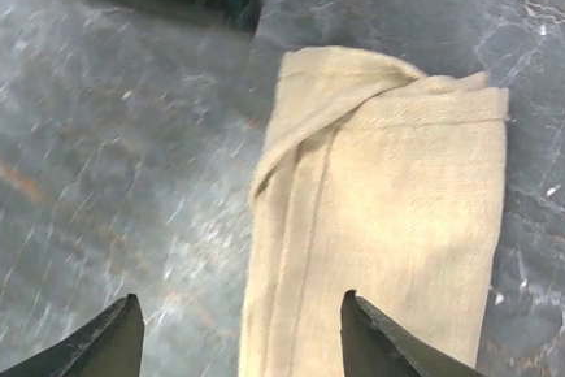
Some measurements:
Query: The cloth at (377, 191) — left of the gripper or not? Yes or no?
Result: No.
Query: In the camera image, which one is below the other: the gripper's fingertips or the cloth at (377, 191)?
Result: The gripper's fingertips.
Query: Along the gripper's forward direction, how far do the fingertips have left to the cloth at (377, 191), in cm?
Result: Roughly 6.4 centimetres.
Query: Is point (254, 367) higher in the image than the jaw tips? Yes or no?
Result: No.
